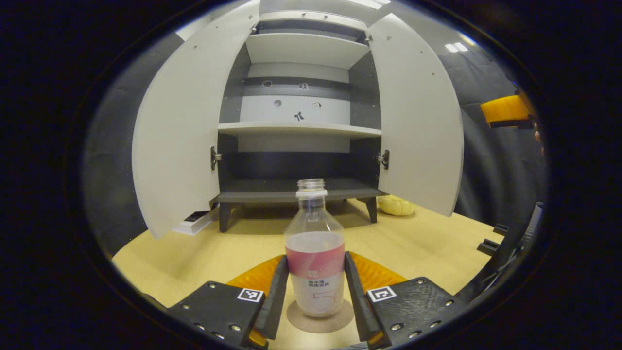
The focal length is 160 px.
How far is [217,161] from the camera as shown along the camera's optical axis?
39.0cm

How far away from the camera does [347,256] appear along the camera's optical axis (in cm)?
14.0

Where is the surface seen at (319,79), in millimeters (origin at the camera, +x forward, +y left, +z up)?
(628, -35, 548)

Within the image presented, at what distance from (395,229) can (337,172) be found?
37.2 centimetres

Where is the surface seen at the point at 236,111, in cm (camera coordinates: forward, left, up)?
(53.7, 31.1, 31.0)

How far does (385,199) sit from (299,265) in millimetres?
516

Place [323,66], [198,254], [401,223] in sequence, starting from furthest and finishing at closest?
1. [323,66]
2. [401,223]
3. [198,254]

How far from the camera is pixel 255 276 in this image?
9.7 cm

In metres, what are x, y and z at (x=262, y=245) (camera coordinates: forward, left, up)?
(0.375, 0.136, -0.211)

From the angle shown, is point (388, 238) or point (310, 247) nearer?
point (310, 247)

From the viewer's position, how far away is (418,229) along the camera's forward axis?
1.381ft

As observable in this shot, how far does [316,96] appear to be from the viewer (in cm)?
64.7

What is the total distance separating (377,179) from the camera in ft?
1.51

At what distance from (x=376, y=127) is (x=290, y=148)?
35.1 cm

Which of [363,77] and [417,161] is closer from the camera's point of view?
[417,161]

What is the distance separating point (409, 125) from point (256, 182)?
532 millimetres

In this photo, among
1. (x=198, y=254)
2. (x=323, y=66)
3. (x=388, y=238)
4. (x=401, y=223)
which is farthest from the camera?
(x=323, y=66)

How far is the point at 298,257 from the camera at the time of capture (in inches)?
5.05

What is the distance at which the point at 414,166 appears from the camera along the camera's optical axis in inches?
12.35

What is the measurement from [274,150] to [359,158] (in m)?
0.34

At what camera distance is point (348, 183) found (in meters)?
0.55

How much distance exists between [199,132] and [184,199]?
0.571 feet

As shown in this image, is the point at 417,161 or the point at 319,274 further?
the point at 417,161
